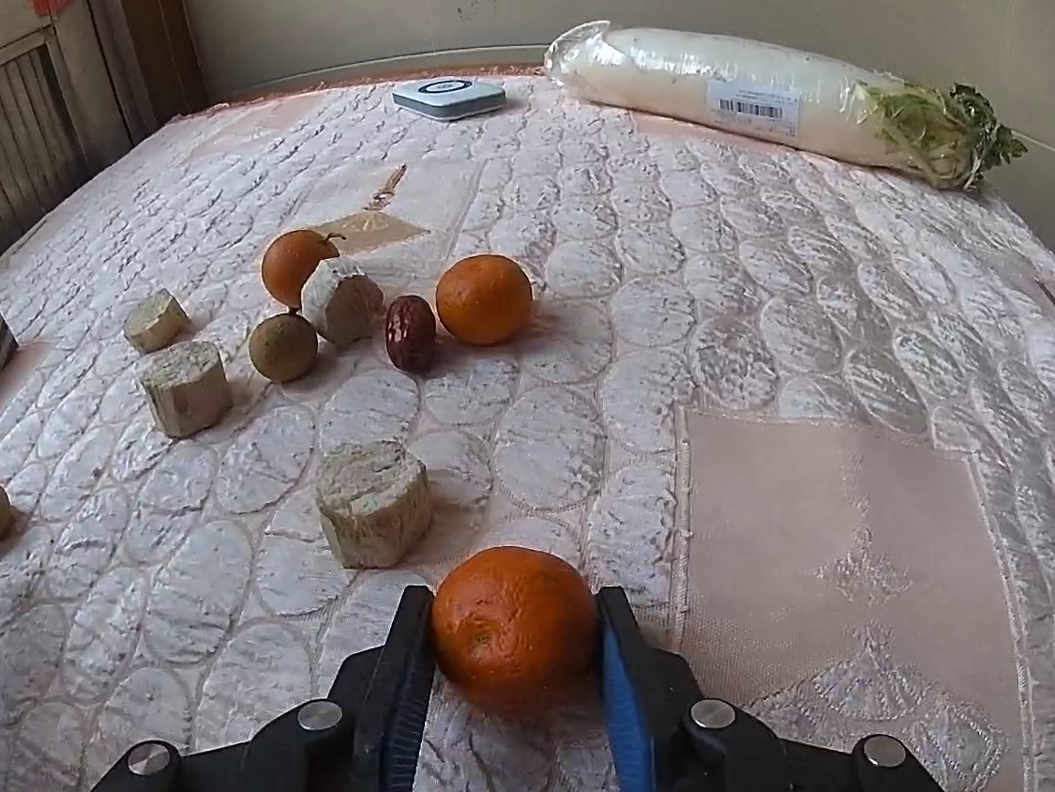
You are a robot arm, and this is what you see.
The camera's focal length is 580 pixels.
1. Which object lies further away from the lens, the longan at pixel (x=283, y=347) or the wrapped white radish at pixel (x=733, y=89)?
wrapped white radish
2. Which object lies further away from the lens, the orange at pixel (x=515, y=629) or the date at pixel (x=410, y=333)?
date
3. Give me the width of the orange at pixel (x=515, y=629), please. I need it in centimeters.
3.2
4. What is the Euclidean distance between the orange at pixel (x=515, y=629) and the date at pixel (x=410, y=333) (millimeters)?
111
